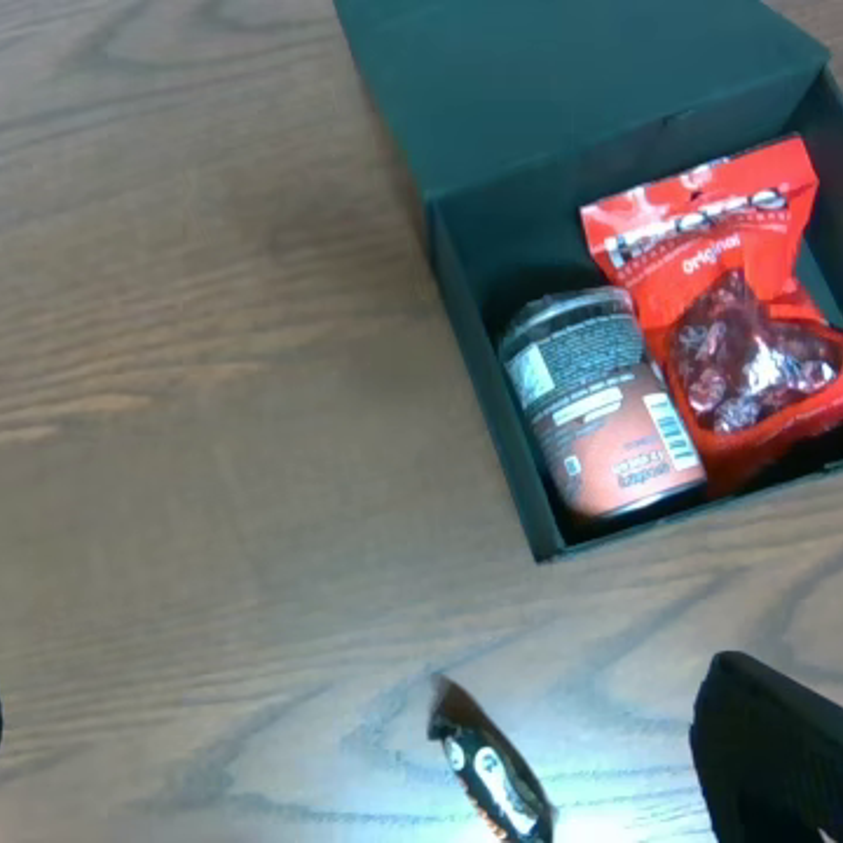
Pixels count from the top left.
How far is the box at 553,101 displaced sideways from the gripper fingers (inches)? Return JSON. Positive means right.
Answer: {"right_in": 4.3}
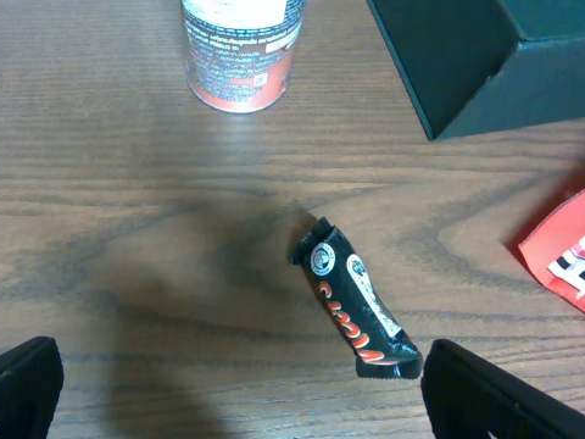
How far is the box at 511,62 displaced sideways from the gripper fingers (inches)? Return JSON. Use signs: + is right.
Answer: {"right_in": 5.1}
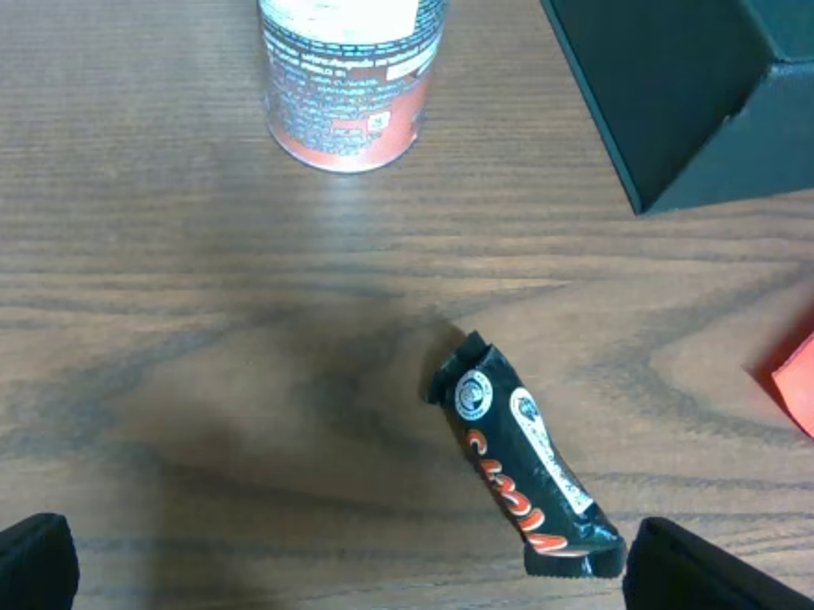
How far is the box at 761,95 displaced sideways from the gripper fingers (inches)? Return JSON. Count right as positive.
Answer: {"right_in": 5.1}
